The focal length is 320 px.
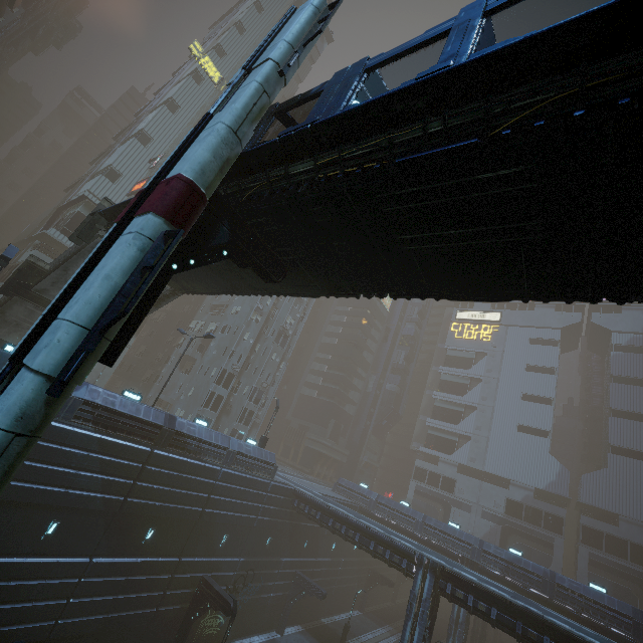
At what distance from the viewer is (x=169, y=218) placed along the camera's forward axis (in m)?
6.50

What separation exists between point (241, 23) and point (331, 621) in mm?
77587

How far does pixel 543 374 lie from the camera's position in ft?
200

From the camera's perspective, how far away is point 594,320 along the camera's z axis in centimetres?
6103

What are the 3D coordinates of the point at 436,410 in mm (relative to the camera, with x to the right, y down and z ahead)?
(24331, 18806, 68000)

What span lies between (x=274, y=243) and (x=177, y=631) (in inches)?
1110

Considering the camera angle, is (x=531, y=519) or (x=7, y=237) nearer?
(x=531, y=519)

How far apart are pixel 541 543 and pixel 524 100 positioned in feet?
215

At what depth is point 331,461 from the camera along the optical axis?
60.4 m

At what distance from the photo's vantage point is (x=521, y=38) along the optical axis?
14.3 feet

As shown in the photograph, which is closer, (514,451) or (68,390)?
(68,390)

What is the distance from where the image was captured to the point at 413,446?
68.9 metres

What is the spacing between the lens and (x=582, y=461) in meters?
74.8

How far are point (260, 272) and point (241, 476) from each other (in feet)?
70.0

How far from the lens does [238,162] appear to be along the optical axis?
27.3 ft

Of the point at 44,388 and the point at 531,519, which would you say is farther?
the point at 531,519

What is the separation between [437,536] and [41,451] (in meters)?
36.9

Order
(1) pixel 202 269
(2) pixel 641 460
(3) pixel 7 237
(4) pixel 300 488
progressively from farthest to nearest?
(3) pixel 7 237 → (2) pixel 641 460 → (4) pixel 300 488 → (1) pixel 202 269

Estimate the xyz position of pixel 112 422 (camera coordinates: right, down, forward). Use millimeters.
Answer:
(-11983, 5776, 18391)

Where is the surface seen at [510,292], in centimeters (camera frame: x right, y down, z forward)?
(451, -68, 766)

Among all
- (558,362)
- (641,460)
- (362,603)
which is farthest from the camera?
(558,362)

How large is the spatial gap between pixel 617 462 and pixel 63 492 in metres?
68.6

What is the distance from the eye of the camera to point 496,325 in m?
70.2
